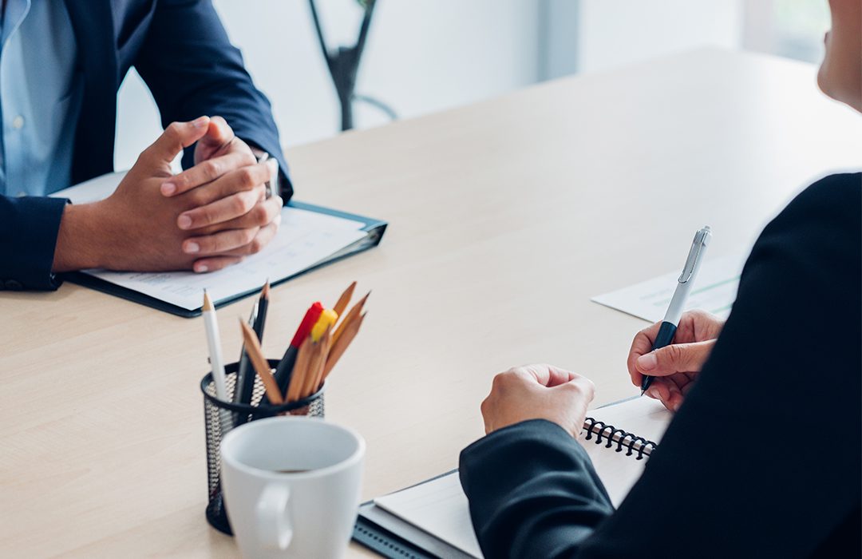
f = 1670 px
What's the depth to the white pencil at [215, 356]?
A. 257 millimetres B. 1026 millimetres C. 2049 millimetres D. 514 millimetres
B. 1026 millimetres

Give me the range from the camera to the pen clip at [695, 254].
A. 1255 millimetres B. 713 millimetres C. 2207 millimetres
A. 1255 millimetres

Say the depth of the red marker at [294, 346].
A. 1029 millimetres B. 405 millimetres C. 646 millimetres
A. 1029 millimetres

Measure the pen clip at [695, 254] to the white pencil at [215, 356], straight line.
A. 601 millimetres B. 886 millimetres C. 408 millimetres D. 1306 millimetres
C. 408 millimetres

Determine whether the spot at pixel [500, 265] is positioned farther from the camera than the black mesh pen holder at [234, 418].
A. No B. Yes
B. Yes

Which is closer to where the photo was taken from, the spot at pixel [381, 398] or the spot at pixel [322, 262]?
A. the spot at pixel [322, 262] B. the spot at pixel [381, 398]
B. the spot at pixel [381, 398]

